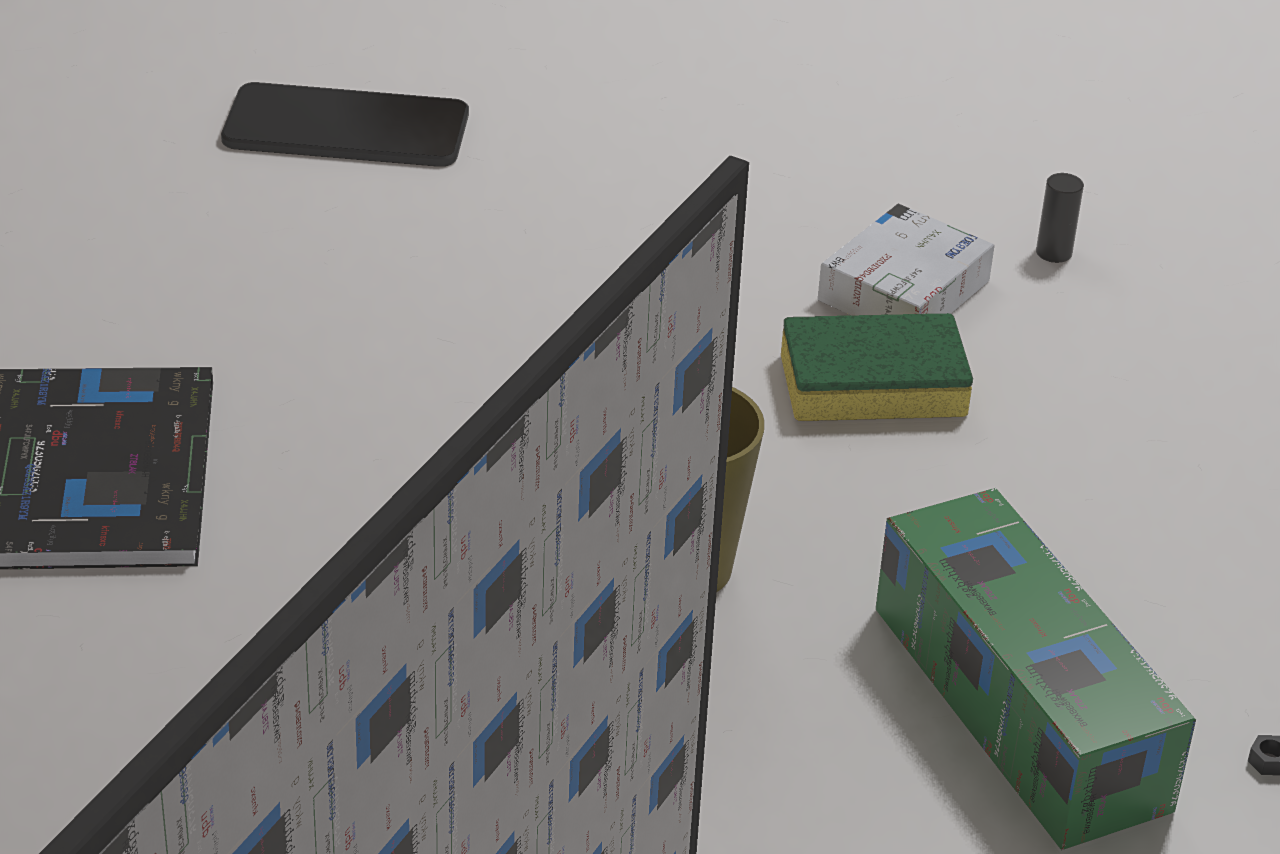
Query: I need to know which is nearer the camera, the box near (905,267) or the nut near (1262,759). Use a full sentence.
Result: Of the box near (905,267) and the nut near (1262,759), the one in front from the camera's view is the nut.
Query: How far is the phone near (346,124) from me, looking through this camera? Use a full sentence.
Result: Looking through the camera, the phone near (346,124) is about 1.86 m away.
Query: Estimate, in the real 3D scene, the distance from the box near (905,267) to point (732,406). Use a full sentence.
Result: Measured in 3D, the distance from the box near (905,267) to point (732,406) is 0.27 m.
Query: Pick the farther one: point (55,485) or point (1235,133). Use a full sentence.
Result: Out of point (55,485) and point (1235,133), the one further from the camera is point (1235,133).
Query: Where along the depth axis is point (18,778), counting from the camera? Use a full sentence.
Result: From the lens, point (18,778) is about 1.38 m away.
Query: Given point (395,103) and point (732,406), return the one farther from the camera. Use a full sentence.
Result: Depth comparison of point (395,103) and point (732,406): the farther is point (395,103).
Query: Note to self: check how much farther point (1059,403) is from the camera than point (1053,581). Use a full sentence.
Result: Behind point (1053,581), at a greater camera distance, sits point (1059,403), by 0.23 m.
